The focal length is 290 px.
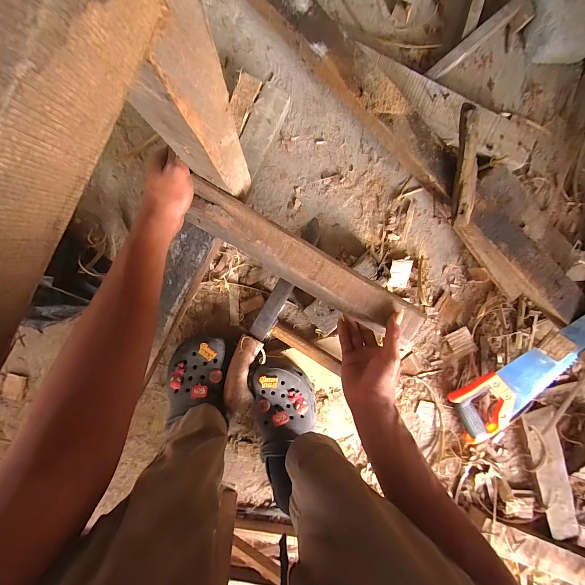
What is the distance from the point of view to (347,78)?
1.397ft

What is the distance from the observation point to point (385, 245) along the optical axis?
1.795 feet

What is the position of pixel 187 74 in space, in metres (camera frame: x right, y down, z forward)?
(-0.054, -0.111, 0.146)

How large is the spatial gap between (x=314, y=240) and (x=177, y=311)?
266 mm

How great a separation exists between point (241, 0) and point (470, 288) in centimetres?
65.4

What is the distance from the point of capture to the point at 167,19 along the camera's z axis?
115 millimetres

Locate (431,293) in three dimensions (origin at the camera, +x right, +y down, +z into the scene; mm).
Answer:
(275, 1, 564)

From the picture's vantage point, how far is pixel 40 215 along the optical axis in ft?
0.348

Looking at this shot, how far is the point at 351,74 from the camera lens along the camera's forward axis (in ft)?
1.396

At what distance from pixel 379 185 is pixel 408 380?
15.28 inches

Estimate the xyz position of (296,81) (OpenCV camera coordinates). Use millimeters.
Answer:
(7, -365, 497)

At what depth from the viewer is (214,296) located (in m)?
0.520

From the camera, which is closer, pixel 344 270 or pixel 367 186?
pixel 344 270

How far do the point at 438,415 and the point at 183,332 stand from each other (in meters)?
0.540

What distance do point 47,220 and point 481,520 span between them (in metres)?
0.864

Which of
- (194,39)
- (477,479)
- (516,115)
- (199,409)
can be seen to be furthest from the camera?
(477,479)

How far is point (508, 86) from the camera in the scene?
537mm

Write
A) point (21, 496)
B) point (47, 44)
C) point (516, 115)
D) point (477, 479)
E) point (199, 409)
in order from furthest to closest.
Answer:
1. point (477, 479)
2. point (516, 115)
3. point (199, 409)
4. point (21, 496)
5. point (47, 44)

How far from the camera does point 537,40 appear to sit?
1.644ft

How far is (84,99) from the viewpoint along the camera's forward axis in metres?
0.099

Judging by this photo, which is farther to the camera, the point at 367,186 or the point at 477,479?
the point at 477,479

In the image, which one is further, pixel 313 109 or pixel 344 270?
pixel 313 109

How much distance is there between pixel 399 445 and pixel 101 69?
40.1 centimetres
